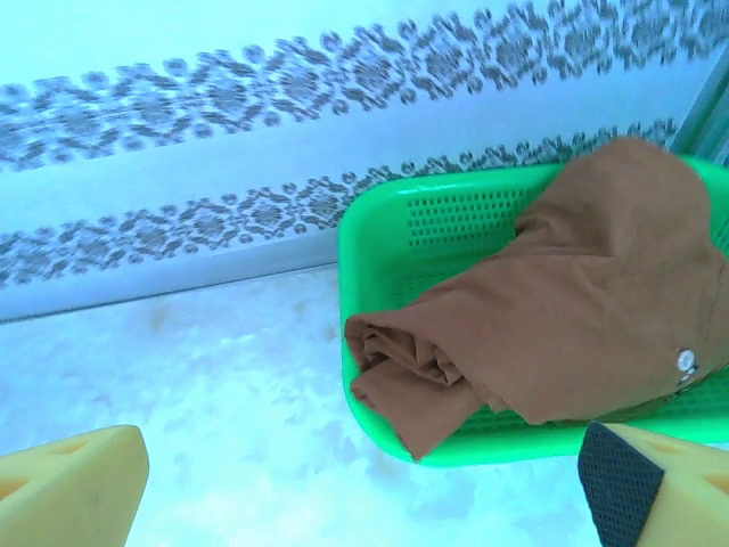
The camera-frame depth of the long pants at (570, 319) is 27.4 centimeters.
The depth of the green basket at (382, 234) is 44.4 centimeters.
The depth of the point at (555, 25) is 36.1 centimeters.
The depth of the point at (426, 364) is 29.0 centimeters.
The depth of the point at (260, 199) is 44.5 centimeters.
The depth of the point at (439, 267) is 48.5 centimeters.
